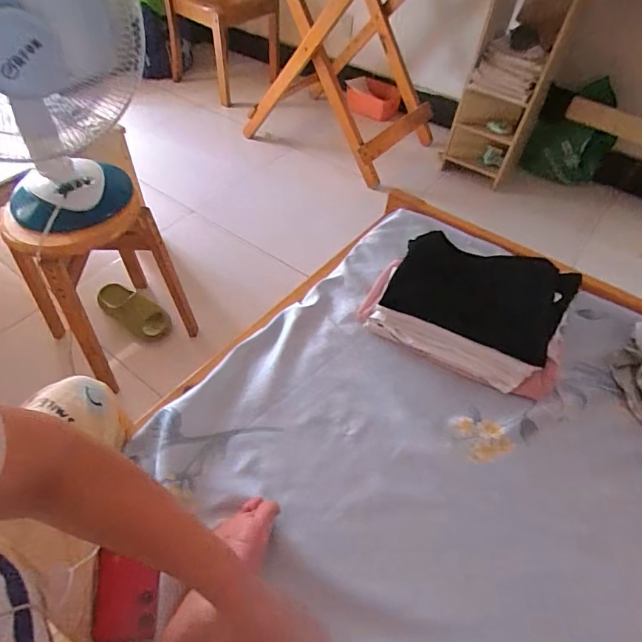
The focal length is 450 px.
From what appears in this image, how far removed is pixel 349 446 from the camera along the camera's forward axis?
2.270 ft

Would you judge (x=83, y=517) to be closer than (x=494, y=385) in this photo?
Yes

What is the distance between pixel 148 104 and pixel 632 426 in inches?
88.89

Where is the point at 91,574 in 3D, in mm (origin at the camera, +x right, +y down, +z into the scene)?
(-284, 313, 525)

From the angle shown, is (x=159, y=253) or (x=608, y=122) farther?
(x=608, y=122)

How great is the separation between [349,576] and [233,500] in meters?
0.186

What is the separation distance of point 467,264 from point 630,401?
13.70 inches

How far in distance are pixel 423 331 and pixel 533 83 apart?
127.9 centimetres

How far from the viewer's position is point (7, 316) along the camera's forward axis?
1.419 m

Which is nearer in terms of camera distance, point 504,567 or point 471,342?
point 504,567

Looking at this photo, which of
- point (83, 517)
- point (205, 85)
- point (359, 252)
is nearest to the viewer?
point (83, 517)

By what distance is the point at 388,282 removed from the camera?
877mm

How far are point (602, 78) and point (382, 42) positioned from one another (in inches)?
34.44

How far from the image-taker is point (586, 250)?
1738mm

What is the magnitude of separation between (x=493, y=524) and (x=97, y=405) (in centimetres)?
58.7

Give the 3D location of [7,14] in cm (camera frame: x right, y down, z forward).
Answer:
(-46.6, -45.3, 65.4)

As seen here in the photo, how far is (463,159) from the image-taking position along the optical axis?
6.145 feet

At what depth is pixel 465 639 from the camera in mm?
535

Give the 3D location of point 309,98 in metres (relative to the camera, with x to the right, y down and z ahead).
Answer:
(-0.059, -1.077, 2.210)

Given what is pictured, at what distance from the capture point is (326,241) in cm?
192.7

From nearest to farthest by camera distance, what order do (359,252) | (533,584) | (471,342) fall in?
(533,584) → (471,342) → (359,252)

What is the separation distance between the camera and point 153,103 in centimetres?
212.9

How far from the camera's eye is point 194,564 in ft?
1.270
